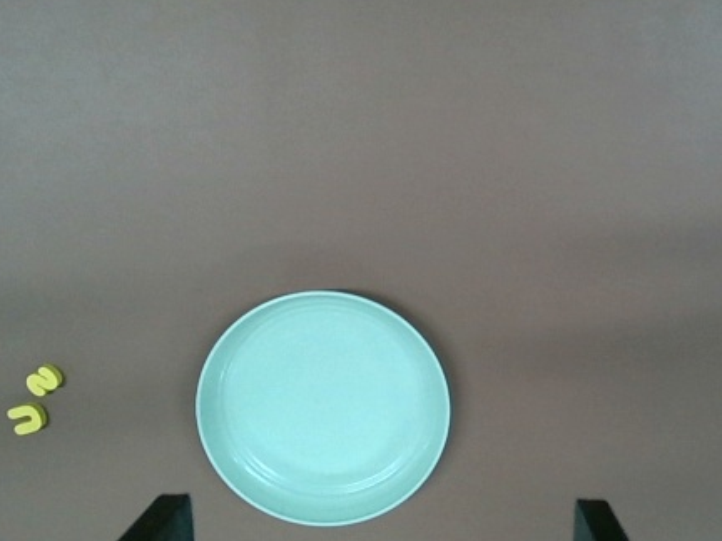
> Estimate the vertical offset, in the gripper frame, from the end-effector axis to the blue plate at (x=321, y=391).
0.074 meters down
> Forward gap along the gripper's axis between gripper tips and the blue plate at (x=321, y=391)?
0.358 meters
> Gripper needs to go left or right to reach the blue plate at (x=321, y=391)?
Left
